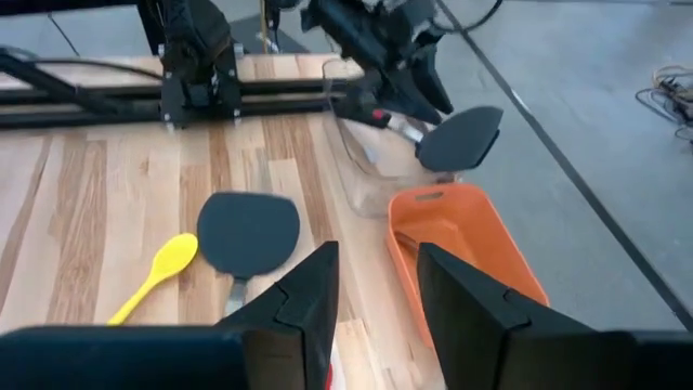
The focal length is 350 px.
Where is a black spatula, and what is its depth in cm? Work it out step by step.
Position in the image: (249, 223)
Opposite edges: (207, 259), (299, 222)
Size in pixels = √((299 - 207)² + (259 - 222)²) = 99 px
Real size ≈ 12.4 cm
Depth = focal length · real size / size in pixels = 350 · 12.4 / 99 = 43.8 cm
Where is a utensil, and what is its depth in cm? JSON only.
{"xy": [174, 256], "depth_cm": 43.4}
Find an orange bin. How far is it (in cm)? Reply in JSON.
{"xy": [444, 215], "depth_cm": 52.8}
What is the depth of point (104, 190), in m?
0.489
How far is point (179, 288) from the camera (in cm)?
42.6
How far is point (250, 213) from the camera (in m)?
0.463
